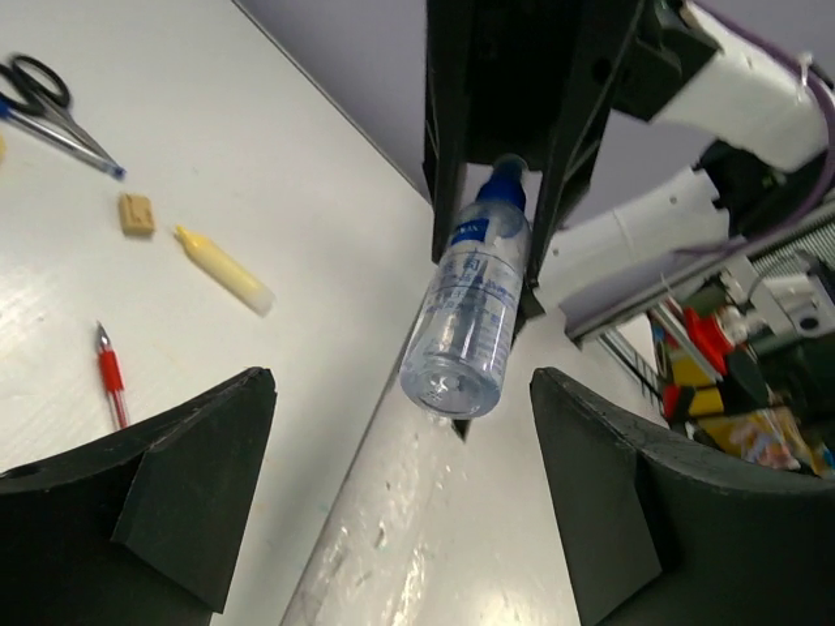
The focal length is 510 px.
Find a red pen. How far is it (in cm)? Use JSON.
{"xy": [108, 365], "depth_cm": 34.8}
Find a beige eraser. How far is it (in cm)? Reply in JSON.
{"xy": [135, 208], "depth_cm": 41.7}
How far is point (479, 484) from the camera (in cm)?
56.4
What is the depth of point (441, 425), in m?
0.565
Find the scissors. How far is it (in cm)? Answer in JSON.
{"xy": [45, 98], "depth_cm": 41.8}
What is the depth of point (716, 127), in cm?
36.6
